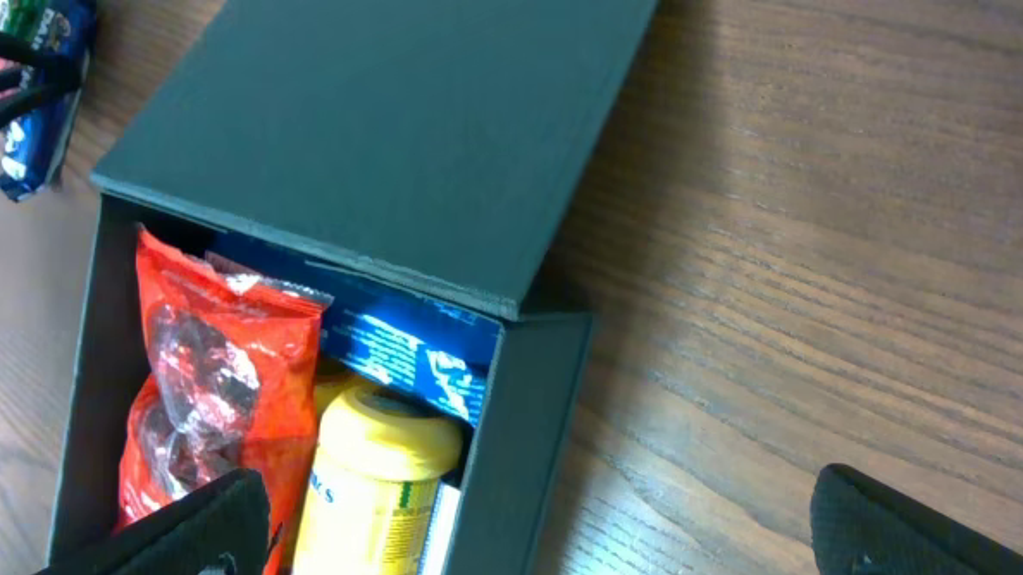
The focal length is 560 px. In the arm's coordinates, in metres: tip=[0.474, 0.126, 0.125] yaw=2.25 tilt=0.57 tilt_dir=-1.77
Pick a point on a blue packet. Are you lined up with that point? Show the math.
Blue packet: pixel (38, 131)
Spot straight below the gripper: (663, 397)
Gap right in the image ≈ -0.393 m
Gap up in the image ≈ 0.144 m
Image right, in the arm's axes = (cos(yaw), sin(yaw)) = (cos(2.25), sin(2.25)) = (-0.628, 0.778)
Image up, in the arm's axes = (-sin(yaw), cos(yaw)) = (-0.778, -0.628)
Move = gap right * image right + gap up * image up = -0.393 * (-0.628, 0.778) + 0.144 * (-0.778, -0.628) = (0.135, -0.396) m
Goal = tip + move = (0.474, 0.126) + (0.135, -0.396) = (0.609, -0.270) m
Distance to move = sqrt(0.135^2 + (-0.396)^2) = 0.418 m
Lined up (within 0.02 m)? 0.418 >= 0.02, so no
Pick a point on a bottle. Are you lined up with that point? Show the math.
Bottle: pixel (390, 445)
Spot straight below the gripper: (663, 397)
Gap right in the image ≈ -0.092 m
Gap up in the image ≈ -0.017 m
Image right, in the arm's axes = (cos(yaw), sin(yaw)) = (cos(2.25), sin(2.25)) = (-0.628, 0.778)
Image up, in the arm's axes = (-sin(yaw), cos(yaw)) = (-0.778, -0.628)
Move = gap right * image right + gap up * image up = -0.092 * (-0.628, 0.778) + (-0.017) * (-0.778, -0.628) = (0.071, -0.061) m
Goal = tip + move = (0.474, 0.126) + (0.071, -0.061) = (0.545, 0.065) m
Distance to move = sqrt(0.071^2 + (-0.061)^2) = 0.094 m
Lined up (within 0.02 m)? 0.094 >= 0.02, so no
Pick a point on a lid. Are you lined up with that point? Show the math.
Lid: pixel (367, 129)
Spot straight below the gripper: (663, 397)
Gap right in the image ≈ -0.094 m
Gap up in the image ≈ 0.097 m
Image right, in the arm's axes = (cos(yaw), sin(yaw)) = (cos(2.25), sin(2.25)) = (-0.628, 0.778)
Image up, in the arm's axes = (-sin(yaw), cos(yaw)) = (-0.778, -0.628)
Move = gap right * image right + gap up * image up = -0.094 * (-0.628, 0.778) + 0.097 * (-0.778, -0.628) = (-0.016, -0.134) m
Goal = tip + move = (0.474, 0.126) + (-0.016, -0.134) = (0.458, -0.008) m
Distance to move = sqrt((-0.016)^2 + (-0.134)^2) = 0.135 m
Lined up (within 0.02 m)? 0.135 >= 0.02, so no
